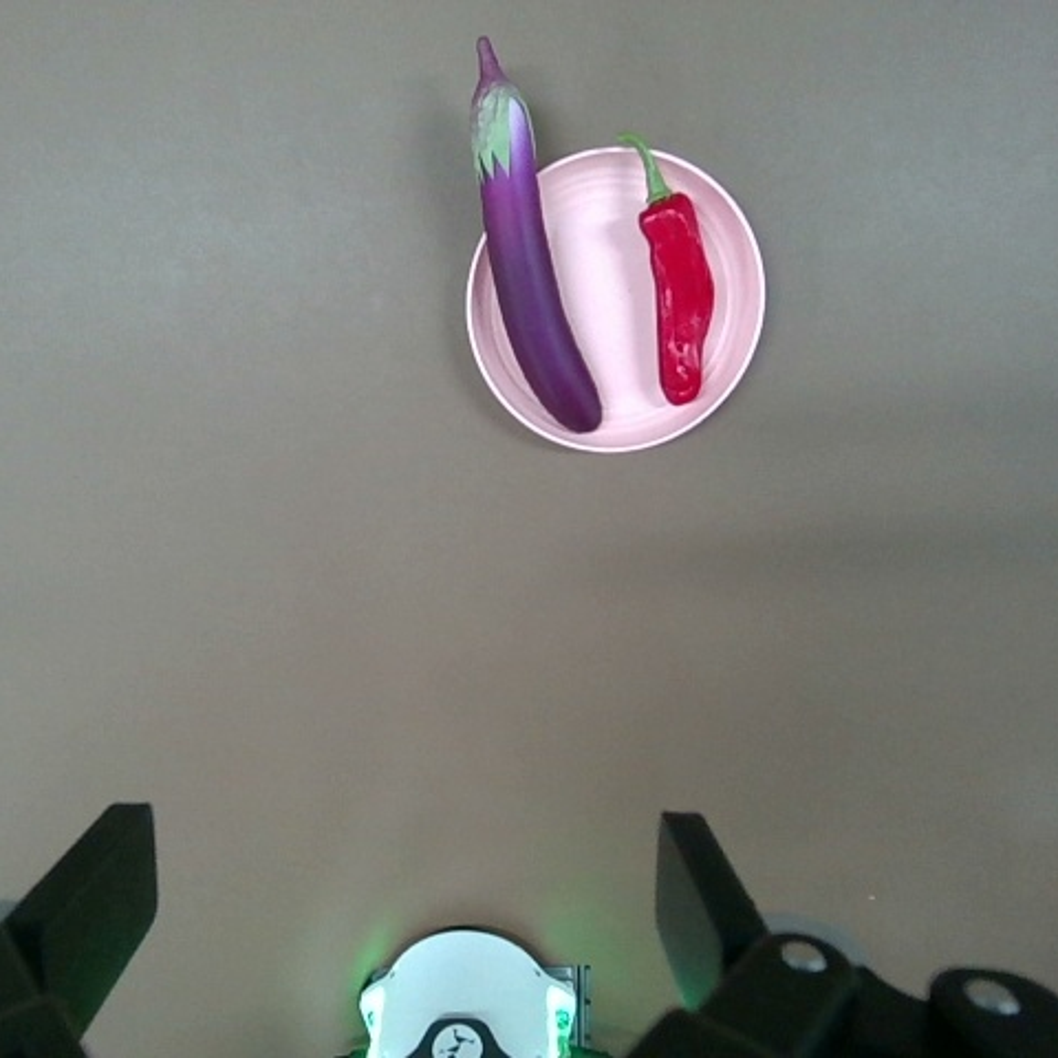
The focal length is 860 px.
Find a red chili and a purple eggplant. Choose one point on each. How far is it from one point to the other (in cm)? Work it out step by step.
Red chili: at (679, 296), depth ≈ 55.4 cm
Purple eggplant: at (530, 276), depth ≈ 53.5 cm
Gap across the image ≈ 9.9 cm
Depth gap = 55.4 − 53.5 = 1.9 cm
Distance = √(gap across the image² + depth gap²) = √(9.9² + 1.9²) = 10.1 cm
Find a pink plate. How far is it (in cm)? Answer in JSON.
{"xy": [607, 287], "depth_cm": 58.5}
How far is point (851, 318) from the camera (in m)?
0.588
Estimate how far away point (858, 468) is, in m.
0.614
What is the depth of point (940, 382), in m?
0.595
